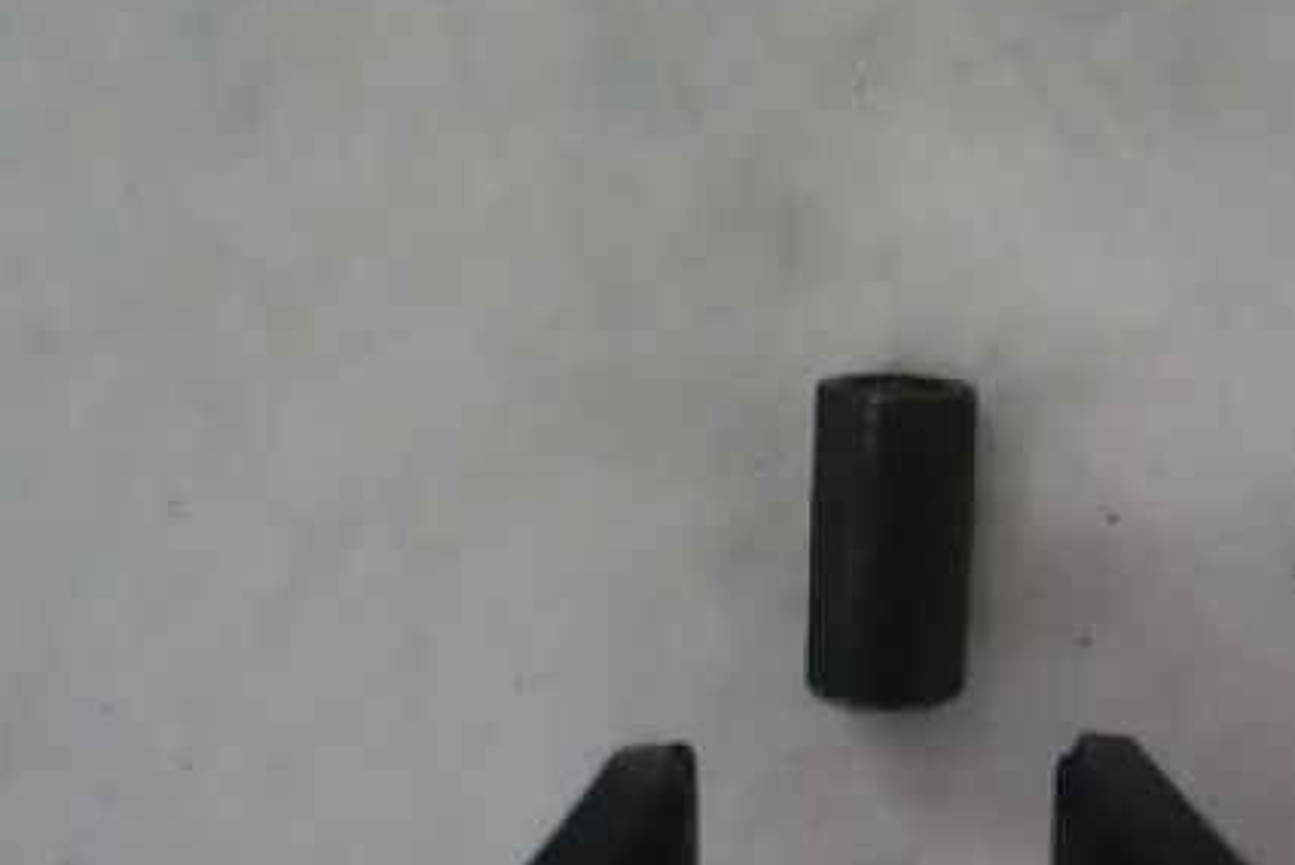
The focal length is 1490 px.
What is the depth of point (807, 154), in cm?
16.8
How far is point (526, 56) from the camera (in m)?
0.170
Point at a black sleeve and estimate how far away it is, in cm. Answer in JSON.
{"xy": [890, 533], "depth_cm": 16.3}
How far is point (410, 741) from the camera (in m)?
0.180
